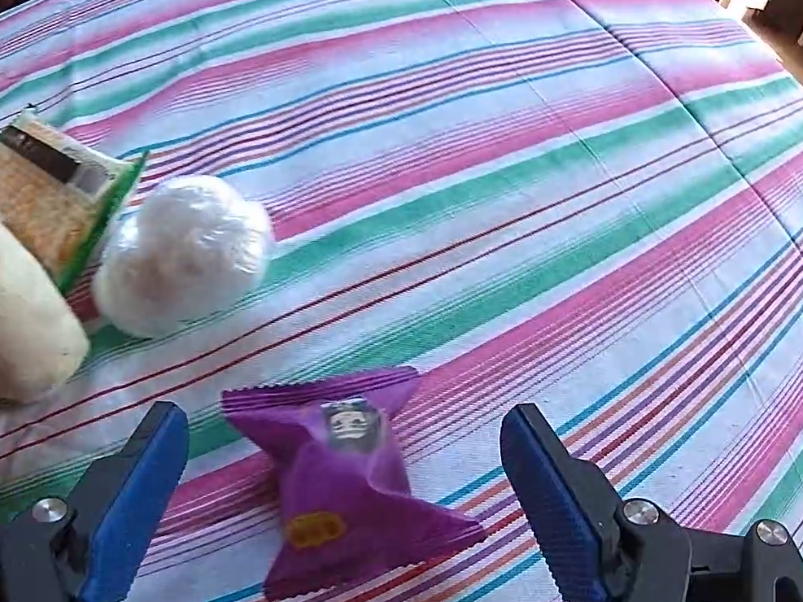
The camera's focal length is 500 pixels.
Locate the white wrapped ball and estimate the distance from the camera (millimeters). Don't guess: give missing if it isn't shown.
(182, 255), 145 mm

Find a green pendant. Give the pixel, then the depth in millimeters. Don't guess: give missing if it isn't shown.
missing

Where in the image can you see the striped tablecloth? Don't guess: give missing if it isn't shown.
(510, 161)

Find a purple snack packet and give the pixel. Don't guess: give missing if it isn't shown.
(351, 490)

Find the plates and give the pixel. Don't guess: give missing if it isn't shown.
missing

